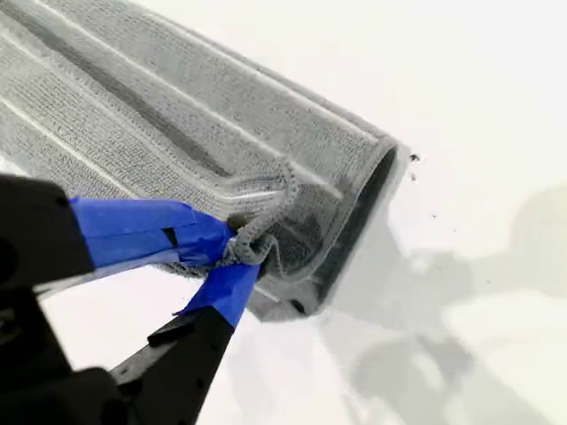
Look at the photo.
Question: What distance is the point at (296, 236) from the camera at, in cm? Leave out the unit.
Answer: 16.6

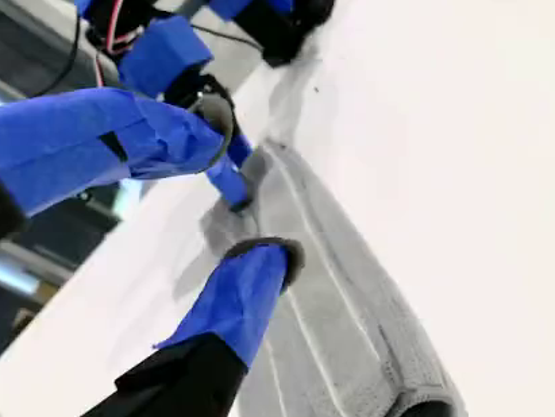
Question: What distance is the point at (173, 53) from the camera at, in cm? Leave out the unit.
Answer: 42.7

